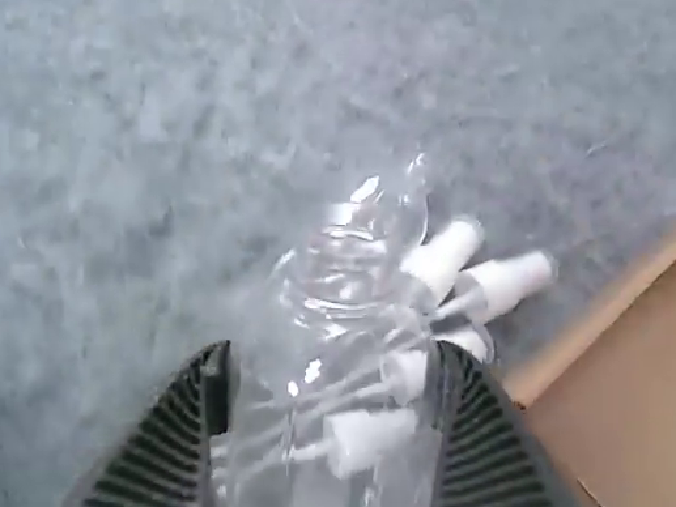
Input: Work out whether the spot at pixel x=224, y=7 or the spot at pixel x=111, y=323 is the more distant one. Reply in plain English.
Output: Of the spot at pixel x=224, y=7 and the spot at pixel x=111, y=323, the one farther from the camera is the spot at pixel x=224, y=7.
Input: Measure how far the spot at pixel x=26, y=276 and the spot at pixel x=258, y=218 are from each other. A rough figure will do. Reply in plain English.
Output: The distance of the spot at pixel x=26, y=276 from the spot at pixel x=258, y=218 is about 4 inches.
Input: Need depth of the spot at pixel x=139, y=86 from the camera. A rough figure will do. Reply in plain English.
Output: The estimated depth of the spot at pixel x=139, y=86 from the camera is 11 inches.
